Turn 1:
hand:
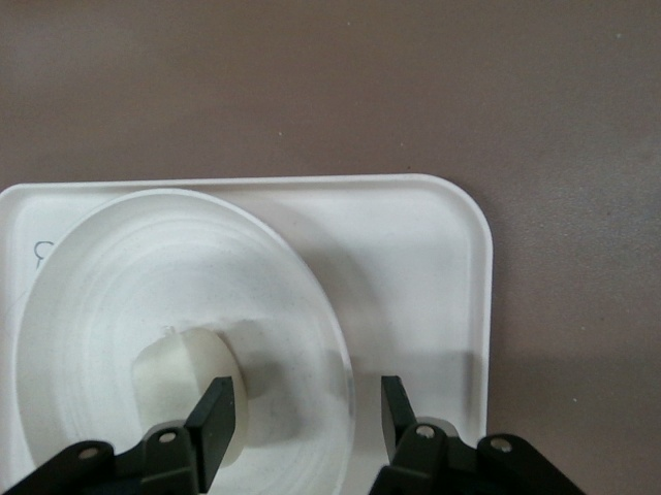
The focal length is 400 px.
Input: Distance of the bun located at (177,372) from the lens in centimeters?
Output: 18.2 centimeters
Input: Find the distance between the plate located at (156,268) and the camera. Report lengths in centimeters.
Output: 22.2 centimeters
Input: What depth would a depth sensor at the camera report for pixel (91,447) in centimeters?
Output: 10.6 centimeters
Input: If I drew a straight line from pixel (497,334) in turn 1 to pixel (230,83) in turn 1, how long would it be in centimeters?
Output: 18.7 centimeters
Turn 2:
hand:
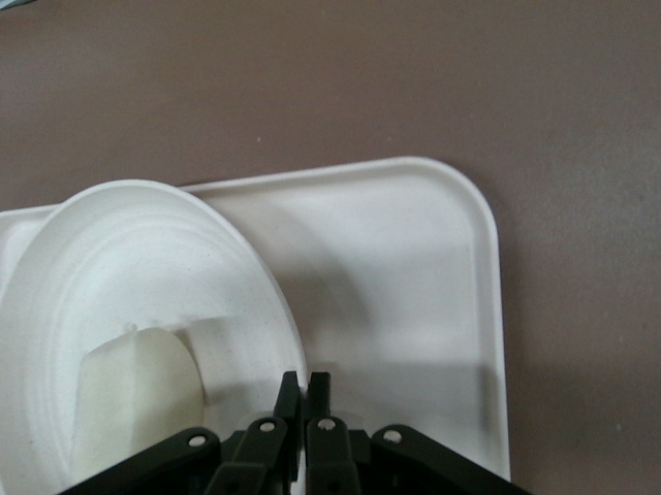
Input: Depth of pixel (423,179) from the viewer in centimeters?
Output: 15.9 centimeters
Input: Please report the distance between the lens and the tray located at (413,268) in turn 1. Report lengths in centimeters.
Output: 18.4 centimeters
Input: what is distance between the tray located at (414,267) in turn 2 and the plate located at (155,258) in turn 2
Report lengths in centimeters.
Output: 12.1 centimeters
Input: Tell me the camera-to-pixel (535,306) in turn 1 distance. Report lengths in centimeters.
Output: 17.4 centimeters
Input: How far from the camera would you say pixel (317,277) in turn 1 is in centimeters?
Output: 19.7 centimeters
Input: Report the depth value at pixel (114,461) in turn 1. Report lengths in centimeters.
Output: 10.8 centimeters
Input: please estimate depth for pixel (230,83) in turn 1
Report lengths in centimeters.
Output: 21.6 centimeters
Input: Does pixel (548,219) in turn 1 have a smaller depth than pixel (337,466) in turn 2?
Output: no
